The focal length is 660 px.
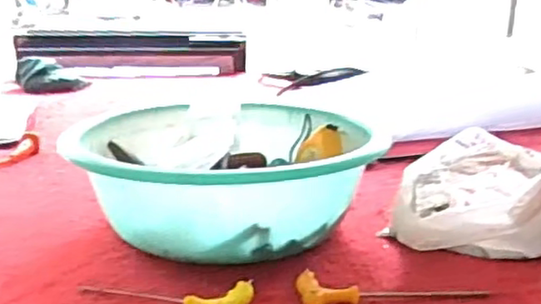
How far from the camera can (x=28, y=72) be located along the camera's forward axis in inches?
54.38

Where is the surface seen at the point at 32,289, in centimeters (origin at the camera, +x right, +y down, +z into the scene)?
(-20.0, 11.5, 54.6)

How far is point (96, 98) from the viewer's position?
1350 mm

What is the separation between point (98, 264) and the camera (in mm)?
590

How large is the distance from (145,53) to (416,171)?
1096 mm

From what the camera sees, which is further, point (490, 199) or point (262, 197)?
point (490, 199)

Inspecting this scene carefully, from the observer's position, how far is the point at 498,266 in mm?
589

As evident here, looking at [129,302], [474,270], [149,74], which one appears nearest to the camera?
[129,302]

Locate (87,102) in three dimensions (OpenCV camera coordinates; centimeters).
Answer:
(-36.7, -9.9, 131.3)

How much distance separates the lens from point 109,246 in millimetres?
622

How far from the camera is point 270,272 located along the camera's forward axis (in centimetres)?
56.3

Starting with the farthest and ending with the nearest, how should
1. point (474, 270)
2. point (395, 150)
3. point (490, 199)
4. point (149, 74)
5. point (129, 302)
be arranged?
point (149, 74)
point (395, 150)
point (490, 199)
point (474, 270)
point (129, 302)

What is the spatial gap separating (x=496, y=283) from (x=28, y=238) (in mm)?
442

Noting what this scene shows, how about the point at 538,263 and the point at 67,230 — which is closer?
the point at 538,263

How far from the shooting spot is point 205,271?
573 millimetres

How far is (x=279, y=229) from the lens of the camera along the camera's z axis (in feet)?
1.853

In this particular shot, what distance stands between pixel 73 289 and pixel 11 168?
1.208 feet

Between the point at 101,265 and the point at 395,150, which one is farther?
the point at 395,150

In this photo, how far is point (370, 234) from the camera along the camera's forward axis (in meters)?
0.665

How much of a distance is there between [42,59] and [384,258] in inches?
41.43

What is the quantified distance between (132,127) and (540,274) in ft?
1.481

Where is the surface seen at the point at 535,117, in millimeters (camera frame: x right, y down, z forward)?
(440, -57, 1101)

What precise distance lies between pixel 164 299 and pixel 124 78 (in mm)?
1048
